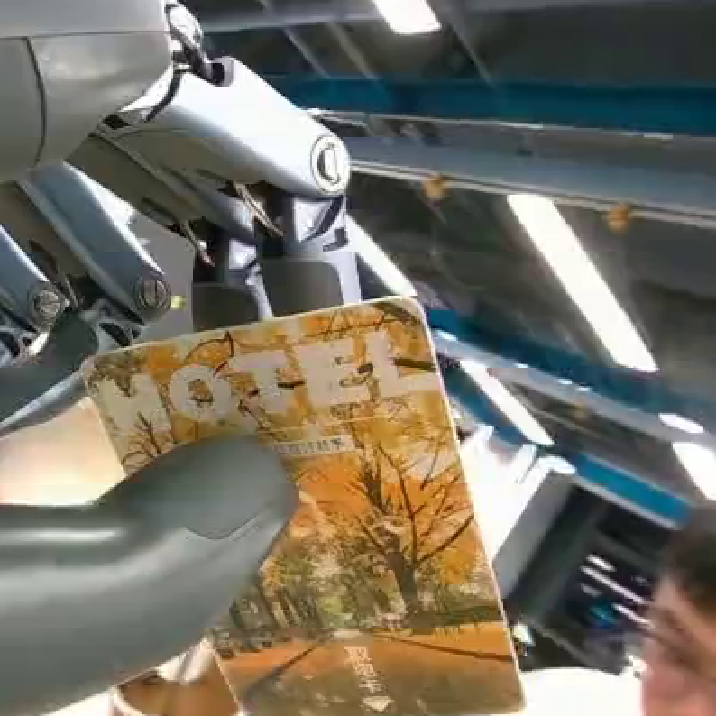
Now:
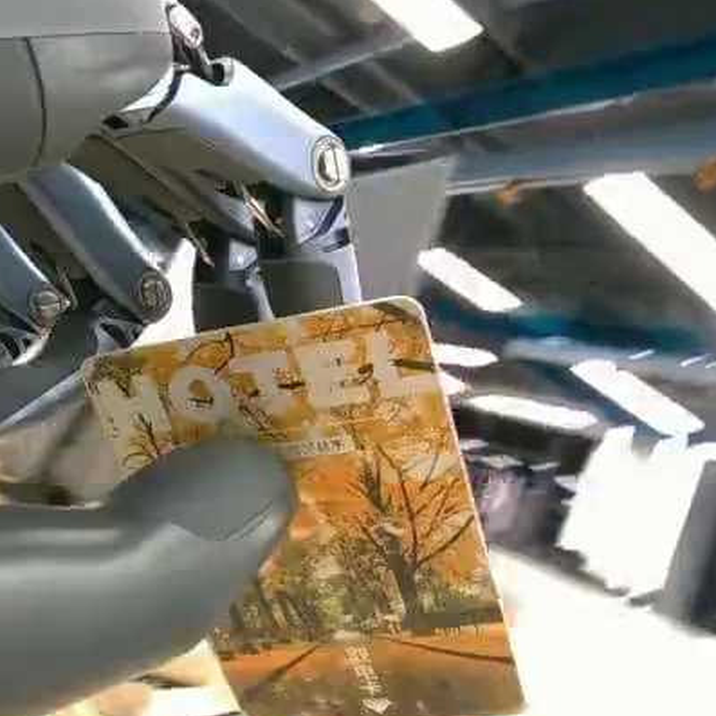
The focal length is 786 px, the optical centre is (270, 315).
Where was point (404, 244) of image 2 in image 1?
hidden
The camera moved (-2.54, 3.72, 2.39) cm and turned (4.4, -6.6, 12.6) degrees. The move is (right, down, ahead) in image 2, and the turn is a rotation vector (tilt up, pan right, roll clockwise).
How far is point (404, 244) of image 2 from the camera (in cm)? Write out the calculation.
In image 1: hidden, so can't triangulate
Estimated depth: about 60.7 cm
